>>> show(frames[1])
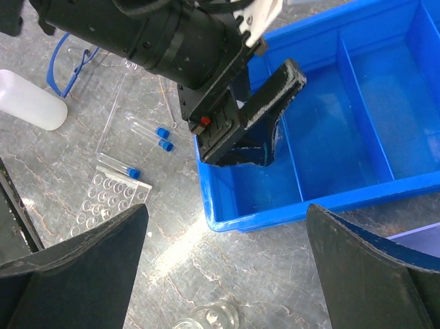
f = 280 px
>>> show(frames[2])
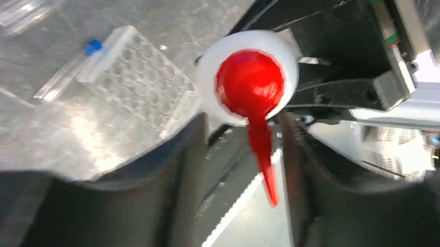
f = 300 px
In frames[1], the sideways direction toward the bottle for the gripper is left.
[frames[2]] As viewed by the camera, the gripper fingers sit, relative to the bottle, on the right.
